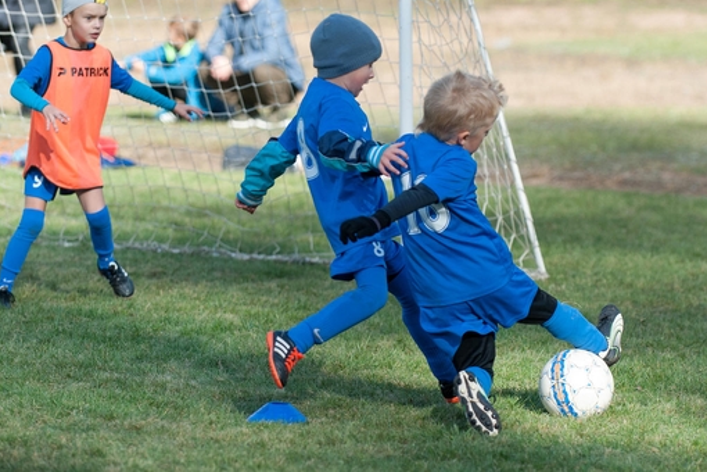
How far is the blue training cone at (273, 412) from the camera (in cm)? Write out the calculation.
Endpoints: (247, 417), (307, 419)
Actual size ≈ 19.8 cm
Apparent size = √((307 - 247)² + (419 - 417)²) = 60 px
Focal length ≈ 2370 px
Distance from the camera = focal length · actual size / apparent size = 2370 · 19.8 / 60 = 782.1 cm
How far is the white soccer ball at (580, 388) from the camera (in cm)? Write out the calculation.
Endpoints: (538, 383), (614, 383)
Actual size ≈ 25.7 cm
Apparent size = 614 - 538 = 76 px
Distance from the camera = focal length · actual size / apparent size = 2370 · 25.7 / 76 = 801.4 cm
